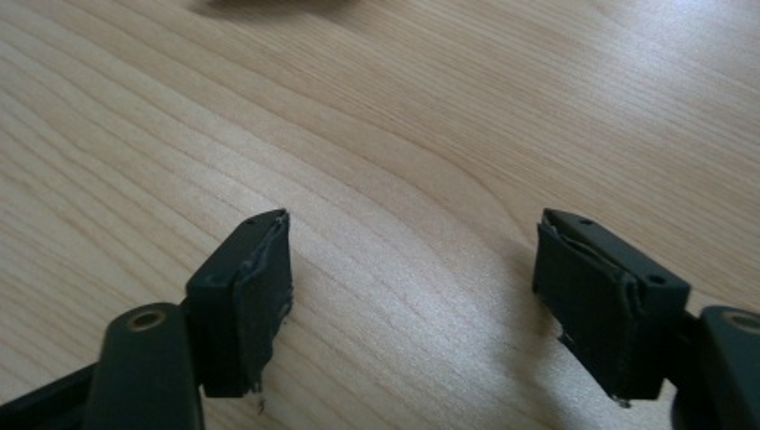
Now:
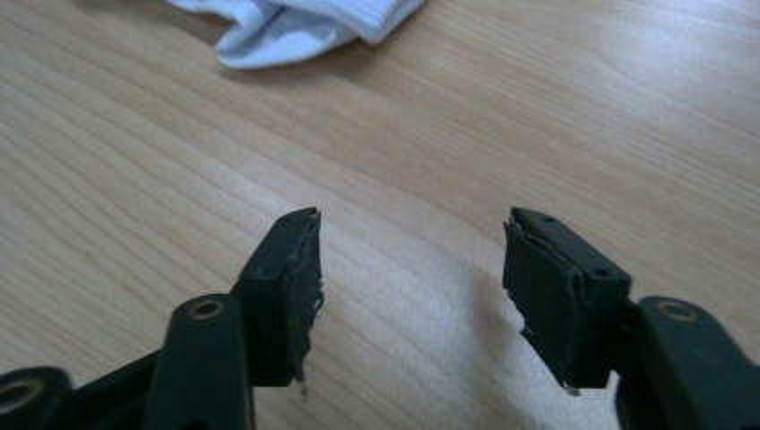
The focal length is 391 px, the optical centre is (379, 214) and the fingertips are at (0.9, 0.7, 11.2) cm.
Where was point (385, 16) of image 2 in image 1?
out of view
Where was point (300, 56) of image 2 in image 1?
out of view
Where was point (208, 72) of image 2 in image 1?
[175, 6]
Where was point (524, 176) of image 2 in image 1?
[530, 127]
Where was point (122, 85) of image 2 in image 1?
[78, 14]
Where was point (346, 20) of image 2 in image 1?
out of view
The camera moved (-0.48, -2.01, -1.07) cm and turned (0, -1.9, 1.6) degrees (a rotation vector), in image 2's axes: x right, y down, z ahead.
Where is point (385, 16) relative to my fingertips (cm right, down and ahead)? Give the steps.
Match in image 1: out of view, so can't triangulate
Depth by eye: about 15.6 cm
Right of the camera = (x - centre x) * depth / focal length = (385 - 379) * 15.6 / 391 = 0.2 cm
Down from the camera = (y - centre y) * depth / focal length = (16 - 214) * 15.6 / 391 = -7.9 cm
Offset = (right, down, depth) - fingertips = (0.2, -7.9, 15.6) - (0.9, 0.7, 11.2) = (-0.7, -8.6, 4.4) cm
Between the fingers? no
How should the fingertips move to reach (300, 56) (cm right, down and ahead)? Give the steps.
Match in image 1: out of view, so can't triangulate
Depth by eye: about 15.9 cm
Right of the camera = (x - centre x) * depth / focal length = (300 - 379) * 15.9 / 391 = -3.2 cm
Down from the camera = (y - centre y) * depth / focal length = (56 - 214) * 15.9 / 391 = -6.4 cm
Offset = (right, down, depth) - fingertips = (-3.2, -6.4, 15.9) - (0.9, 0.7, 11.2) = (-4.1, -7.1, 4.7) cm
Between the fingers? no
